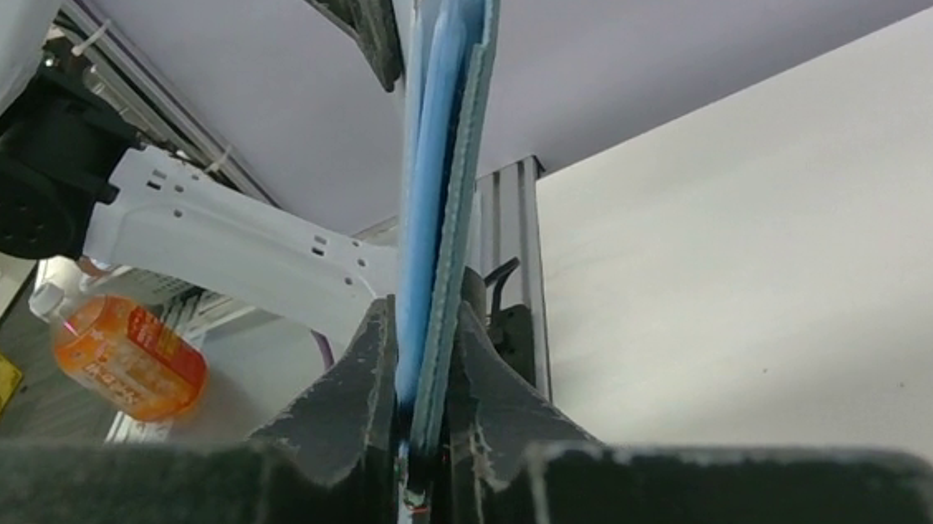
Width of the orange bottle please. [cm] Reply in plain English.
The orange bottle: about 9.8 centimetres.
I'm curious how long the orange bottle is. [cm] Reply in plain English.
Around 20.2 centimetres, longest side.
